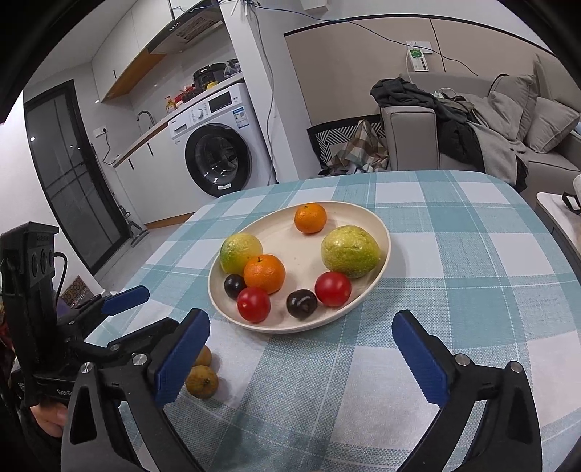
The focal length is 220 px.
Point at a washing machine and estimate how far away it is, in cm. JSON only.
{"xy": [216, 135], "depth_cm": 109.5}
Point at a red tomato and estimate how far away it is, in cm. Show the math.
Pixel: (331, 285)
Opposite edges: (314, 285), (350, 293)
Size in pixels = sqrt((350 - 314)**2 + (293 - 285)**2) = 37 px
Real size ~ 3.1 cm
Distance = focal length * real size / size in pixels = 220 * 3.1 / 37 = 18.4 cm
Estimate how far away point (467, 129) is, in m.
0.636
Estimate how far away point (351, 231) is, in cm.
19.5
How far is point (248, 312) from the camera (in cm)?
18.4
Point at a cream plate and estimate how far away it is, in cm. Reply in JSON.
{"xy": [297, 249], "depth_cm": 27.6}
